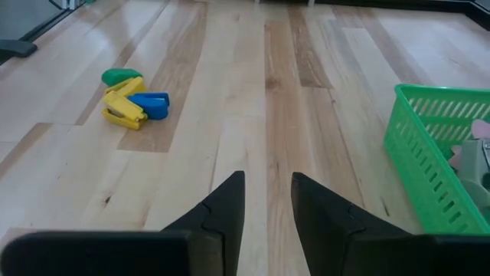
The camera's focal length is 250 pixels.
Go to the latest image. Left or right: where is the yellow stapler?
left
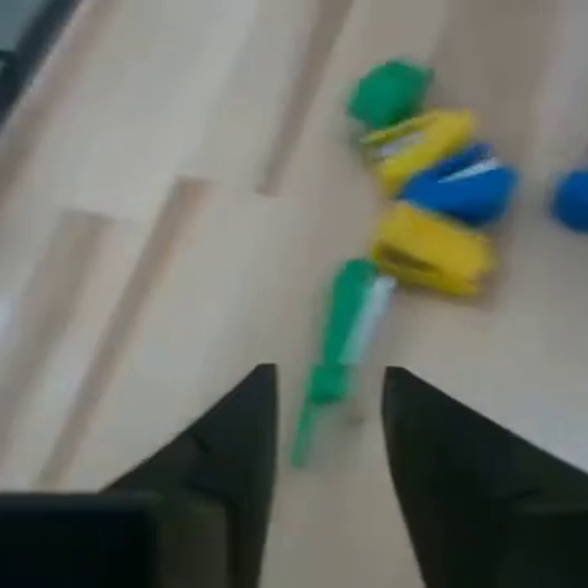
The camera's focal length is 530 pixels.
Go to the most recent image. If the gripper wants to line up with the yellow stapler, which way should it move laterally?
right
